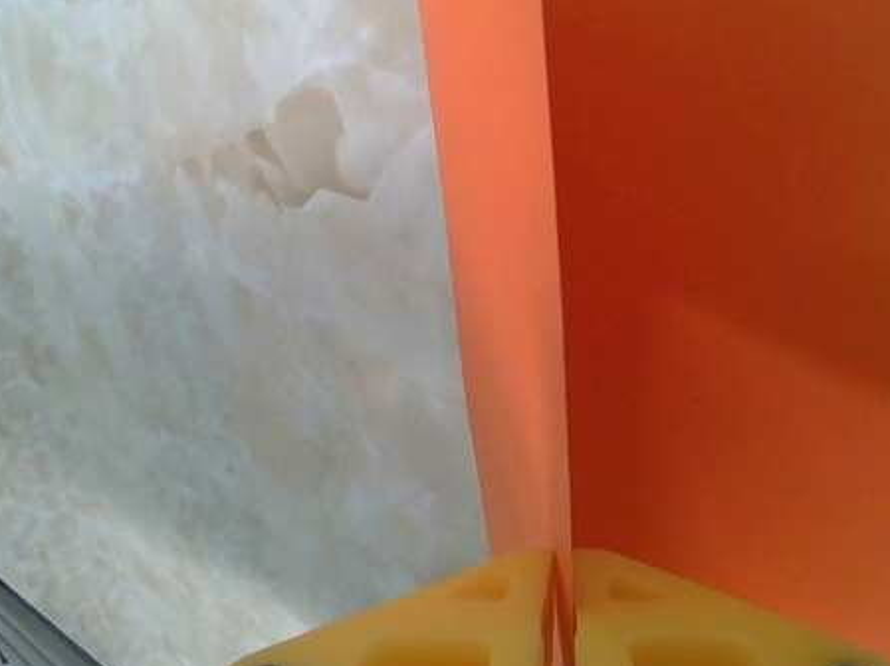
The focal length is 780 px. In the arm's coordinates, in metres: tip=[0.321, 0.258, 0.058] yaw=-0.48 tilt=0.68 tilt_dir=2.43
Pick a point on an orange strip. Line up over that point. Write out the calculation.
Orange strip: pixel (770, 14)
Spot straight below the gripper: (725, 445)
Error right in the image ~ 0.002 m
Error up in the image ~ 0.065 m
Image right, in the arm's axes = (cos(yaw), sin(yaw)) = (cos(-0.48), sin(-0.48)) = (0.887, -0.462)
Image up, in the arm's axes = (-sin(yaw), cos(yaw)) = (0.462, 0.887)
Move = error right * image right + error up * image up = 0.002 * (0.887, -0.462) + 0.065 * (0.462, 0.887) = (0.032, 0.057) m
New position = tip + move = (0.321, 0.258) + (0.032, 0.057) = (0.353, 0.315) m
Length of the move = sqrt(0.032**2 + 0.057**2) = 0.065 m
Lined up to begin with (within 0.02 m)? 0.065 >= 0.02, so no
